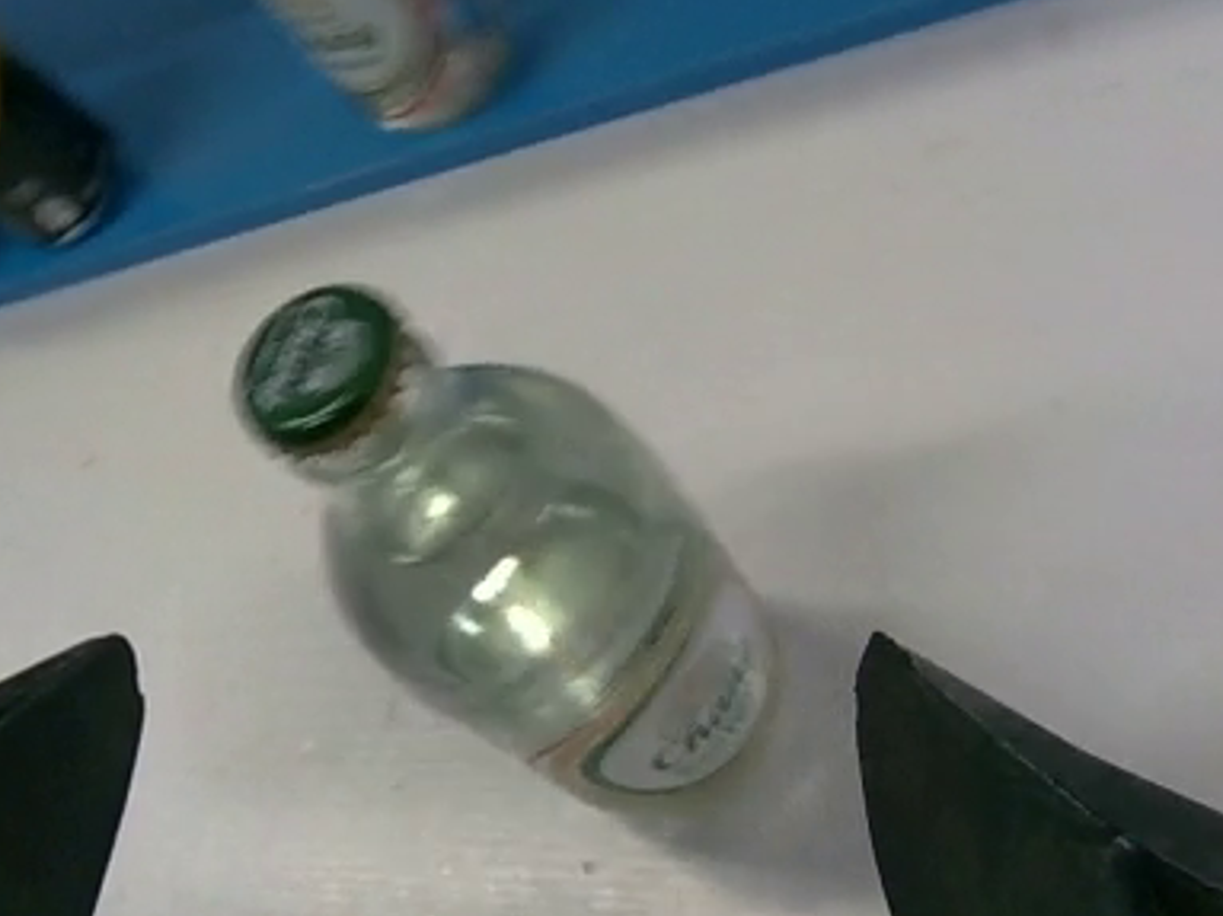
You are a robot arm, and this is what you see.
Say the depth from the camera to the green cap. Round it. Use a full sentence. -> The range from the camera to the green cap is 18 cm.
